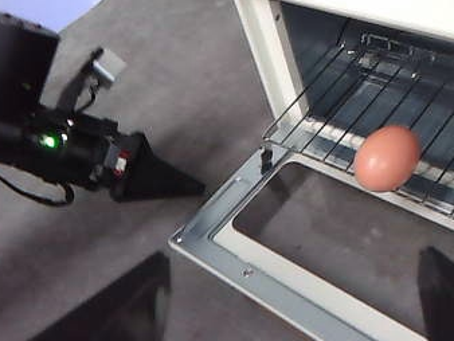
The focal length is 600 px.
Query: Laying a cloth over one half of the frame, left or right, which half leaves the egg seen at (x=387, y=156) covered?
Result: right
Query: If a hand at the photo's centre reaches for the egg seen at (x=387, y=156), does it go right or left?
Result: right
